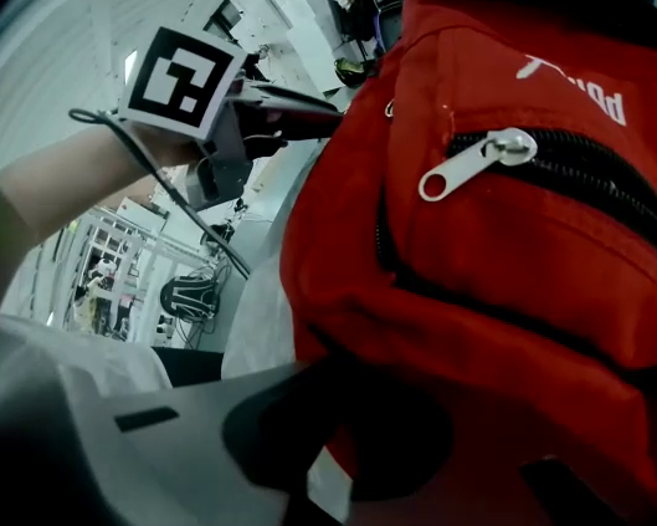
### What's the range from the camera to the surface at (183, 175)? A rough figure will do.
2.6 m

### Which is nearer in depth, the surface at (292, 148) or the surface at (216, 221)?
The surface at (292, 148)

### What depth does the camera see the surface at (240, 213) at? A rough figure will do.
2.3 m

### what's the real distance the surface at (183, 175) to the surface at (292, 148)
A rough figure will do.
2.1 m

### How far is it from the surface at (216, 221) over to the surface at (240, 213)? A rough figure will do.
0.4 m

